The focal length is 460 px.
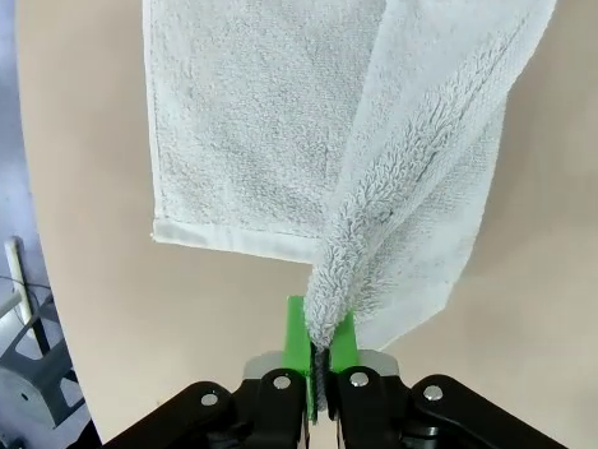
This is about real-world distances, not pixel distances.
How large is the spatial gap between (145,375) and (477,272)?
28.0cm

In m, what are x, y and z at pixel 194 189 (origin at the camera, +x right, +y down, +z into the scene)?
(-0.064, -0.021, 0.279)

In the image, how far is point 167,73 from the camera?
0.825 ft

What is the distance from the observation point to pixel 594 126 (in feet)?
0.666

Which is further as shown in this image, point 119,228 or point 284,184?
point 119,228

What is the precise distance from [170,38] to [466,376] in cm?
28.3

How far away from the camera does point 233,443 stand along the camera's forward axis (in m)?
0.100

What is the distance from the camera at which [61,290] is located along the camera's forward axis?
0.355m

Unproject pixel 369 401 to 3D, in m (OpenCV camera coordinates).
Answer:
(0.015, 0.040, 0.097)

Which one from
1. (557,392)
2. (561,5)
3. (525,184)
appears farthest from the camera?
(557,392)

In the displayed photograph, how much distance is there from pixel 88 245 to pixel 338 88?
219 mm

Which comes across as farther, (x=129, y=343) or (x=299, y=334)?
(x=129, y=343)

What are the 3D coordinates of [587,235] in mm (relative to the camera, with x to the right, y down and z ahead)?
(163, 8, 227)

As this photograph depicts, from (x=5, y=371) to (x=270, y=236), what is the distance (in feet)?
5.091

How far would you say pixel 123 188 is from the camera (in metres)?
0.293

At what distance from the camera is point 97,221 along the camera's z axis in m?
0.311

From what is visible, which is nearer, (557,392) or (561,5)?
(561,5)

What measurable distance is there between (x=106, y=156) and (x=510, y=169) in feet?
0.813

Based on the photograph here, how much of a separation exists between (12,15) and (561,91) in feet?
5.415

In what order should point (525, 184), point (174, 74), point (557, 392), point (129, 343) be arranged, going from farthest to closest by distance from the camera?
1. point (129, 343)
2. point (557, 392)
3. point (174, 74)
4. point (525, 184)

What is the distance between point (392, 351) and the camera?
0.292 metres

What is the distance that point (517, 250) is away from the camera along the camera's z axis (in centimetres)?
24.2

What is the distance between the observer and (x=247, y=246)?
0.286m
